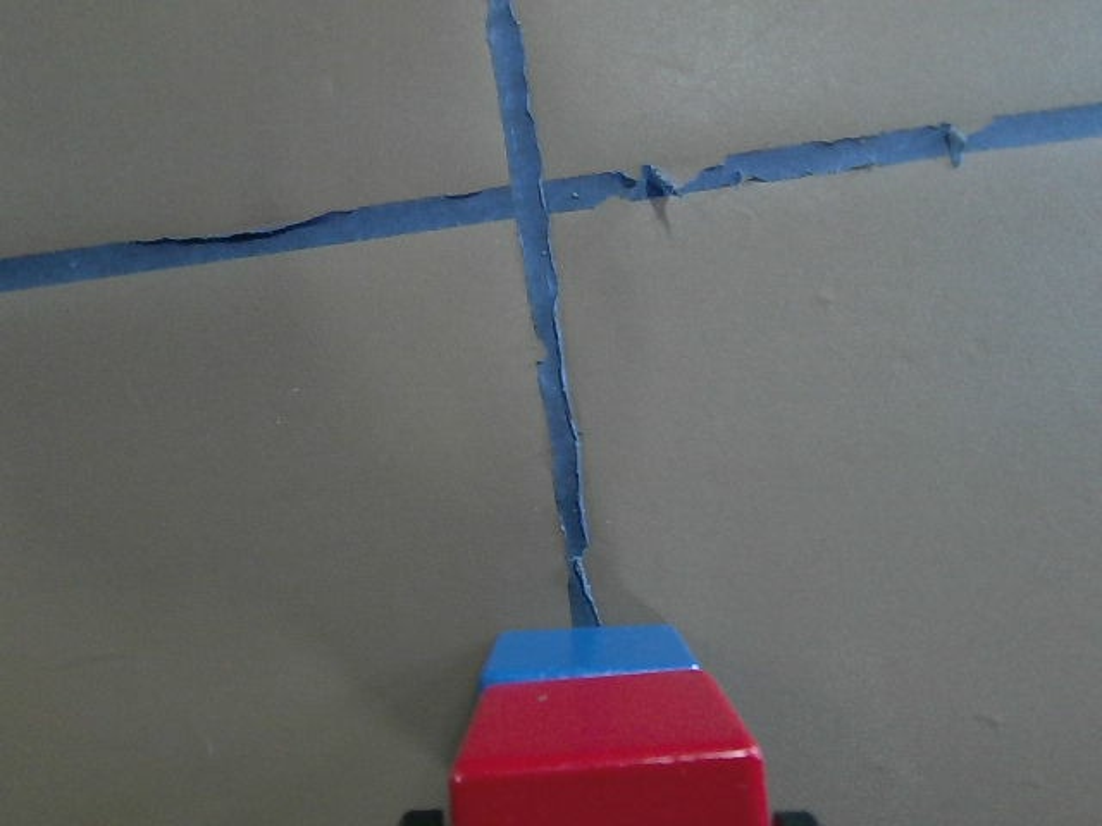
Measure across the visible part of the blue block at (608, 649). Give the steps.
True span: about 4.9 cm
Endpoints: (489, 661), (684, 642)
Span in the image = sqrt((684 - 489)^2 + (661 - 642)^2) = 196 px
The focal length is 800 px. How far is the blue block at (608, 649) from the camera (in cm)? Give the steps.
Distance = focal length * true span / span in the image = 800 * 4.9 / 196 = 20.0 cm
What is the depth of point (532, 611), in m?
0.23
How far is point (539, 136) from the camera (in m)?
0.24
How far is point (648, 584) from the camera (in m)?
0.23
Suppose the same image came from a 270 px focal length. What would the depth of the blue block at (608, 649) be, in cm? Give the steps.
Distance = focal length * true span / span in the image = 270 * 4.9 / 196 = 6.8 cm
